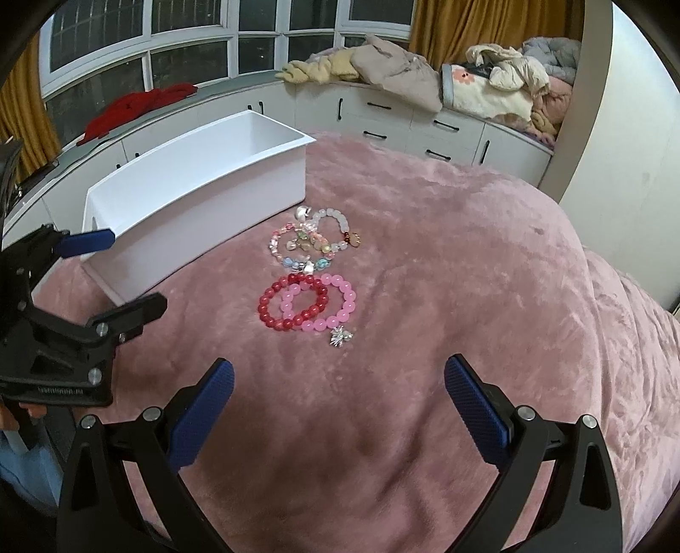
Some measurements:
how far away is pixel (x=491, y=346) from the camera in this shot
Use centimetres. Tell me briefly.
Measured from the camera, pixel (x=491, y=346) is 19.7 centimetres away.
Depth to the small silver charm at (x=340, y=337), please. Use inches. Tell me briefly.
The estimated depth of the small silver charm at (x=340, y=337) from the camera is 9.3 inches.
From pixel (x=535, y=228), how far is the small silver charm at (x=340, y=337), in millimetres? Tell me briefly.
distance from pixel (x=535, y=228) to the small silver charm at (x=340, y=337) is roughly 286 millimetres
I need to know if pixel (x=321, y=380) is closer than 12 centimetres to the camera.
no
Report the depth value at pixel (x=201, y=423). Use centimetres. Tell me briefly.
Pixel (x=201, y=423) has a depth from the camera of 7.2 centimetres.
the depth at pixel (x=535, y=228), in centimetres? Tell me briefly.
Pixel (x=535, y=228) has a depth from the camera of 26.8 centimetres.
